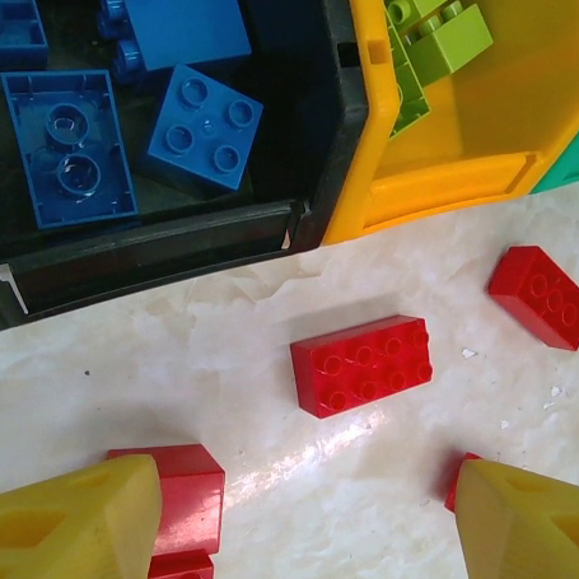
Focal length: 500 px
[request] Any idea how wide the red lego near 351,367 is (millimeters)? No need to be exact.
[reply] 35
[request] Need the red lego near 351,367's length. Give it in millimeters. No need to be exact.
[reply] 66
